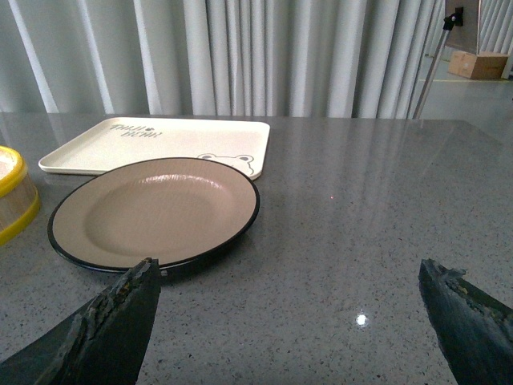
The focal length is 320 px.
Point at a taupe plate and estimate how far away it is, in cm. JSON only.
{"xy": [171, 210], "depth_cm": 38.9}
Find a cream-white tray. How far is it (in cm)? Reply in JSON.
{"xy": [118, 142], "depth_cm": 63.1}
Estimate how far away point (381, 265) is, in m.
0.335
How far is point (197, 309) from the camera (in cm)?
28.4
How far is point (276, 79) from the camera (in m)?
0.755
